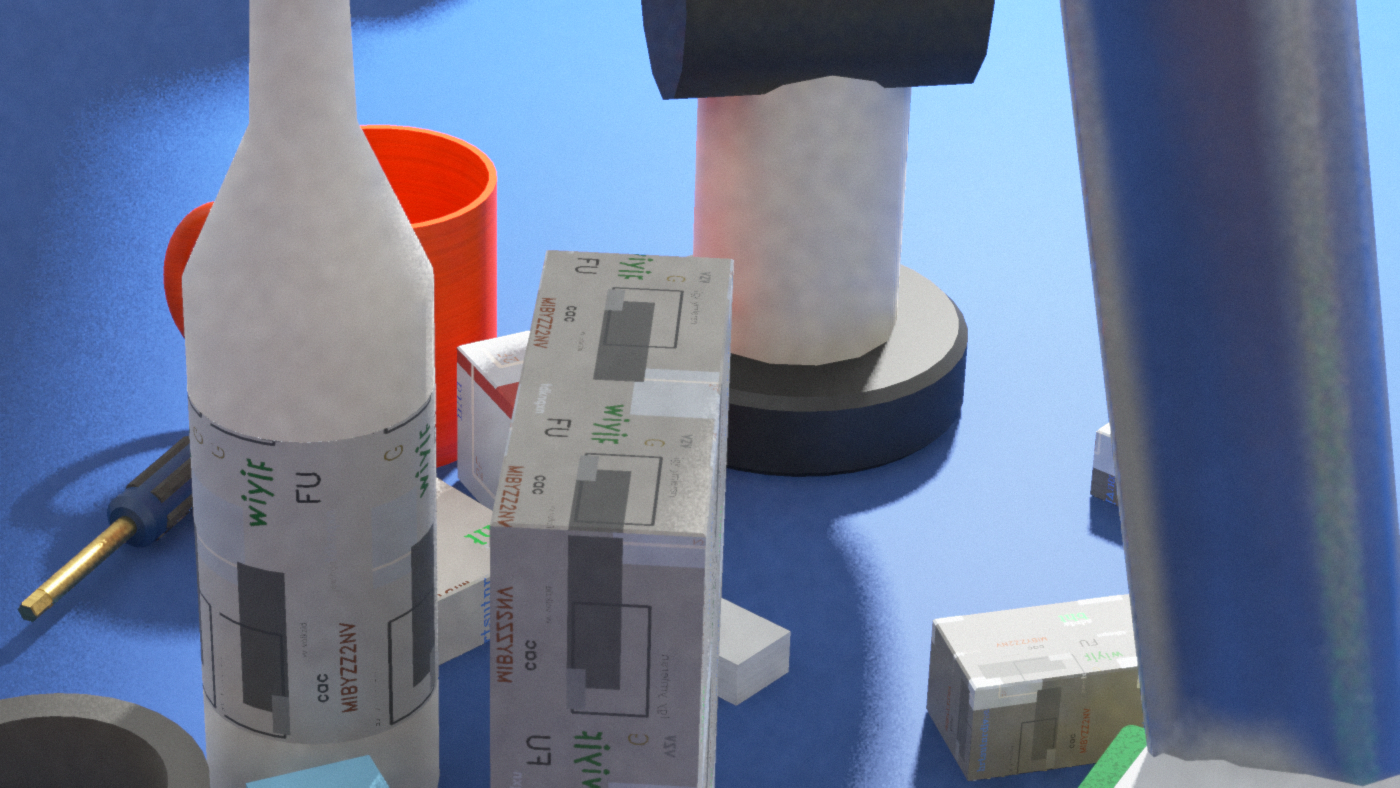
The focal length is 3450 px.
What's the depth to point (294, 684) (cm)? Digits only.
107.4

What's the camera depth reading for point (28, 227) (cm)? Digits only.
147.8

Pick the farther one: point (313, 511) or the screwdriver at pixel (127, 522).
screwdriver at pixel (127, 522)

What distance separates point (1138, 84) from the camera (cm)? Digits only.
80.6

